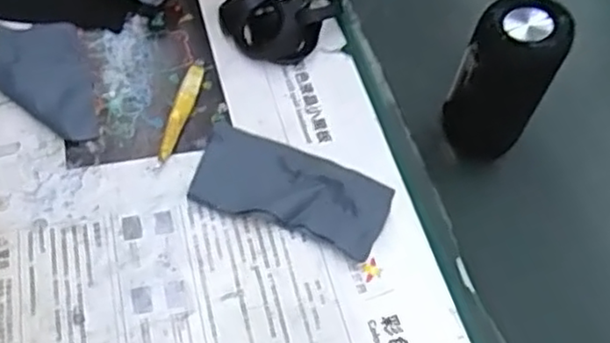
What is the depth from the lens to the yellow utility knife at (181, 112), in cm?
58.4
